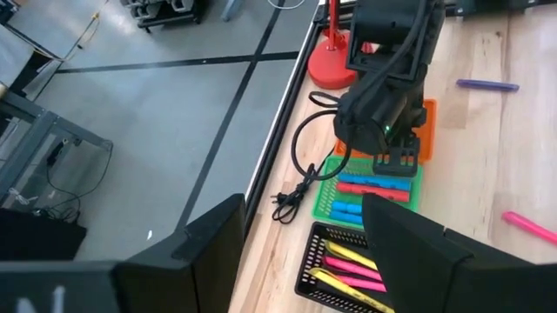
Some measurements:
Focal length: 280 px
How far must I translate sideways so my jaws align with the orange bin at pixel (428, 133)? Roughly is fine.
Right by 9 inches

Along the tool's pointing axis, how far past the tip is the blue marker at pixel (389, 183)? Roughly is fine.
13 inches

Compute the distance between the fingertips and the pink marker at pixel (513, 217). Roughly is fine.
17 inches

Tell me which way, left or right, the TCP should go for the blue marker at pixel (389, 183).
Right

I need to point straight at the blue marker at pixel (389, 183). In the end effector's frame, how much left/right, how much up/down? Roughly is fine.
Right by 7 inches, then down by 6 inches

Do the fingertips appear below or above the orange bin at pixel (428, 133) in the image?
Below

